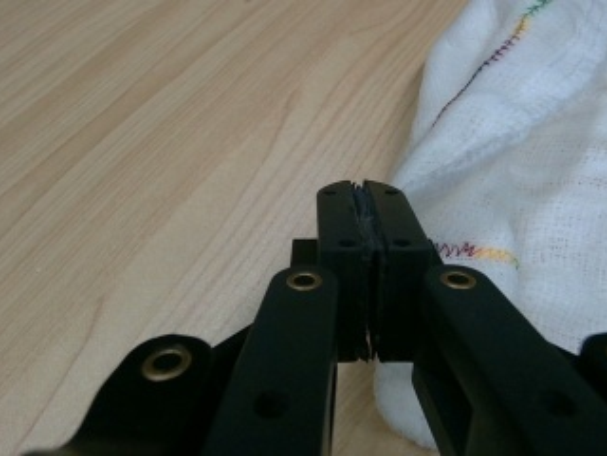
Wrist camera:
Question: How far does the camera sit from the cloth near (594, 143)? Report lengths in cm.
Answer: 14.8 centimetres

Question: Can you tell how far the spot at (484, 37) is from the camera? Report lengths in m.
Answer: 0.169 metres

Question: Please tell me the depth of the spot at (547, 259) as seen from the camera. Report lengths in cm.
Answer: 12.8 centimetres

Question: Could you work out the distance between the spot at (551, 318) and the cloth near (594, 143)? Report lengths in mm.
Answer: 76 millimetres

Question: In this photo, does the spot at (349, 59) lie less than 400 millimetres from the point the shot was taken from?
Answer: Yes

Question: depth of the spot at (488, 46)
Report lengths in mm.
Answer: 164 millimetres

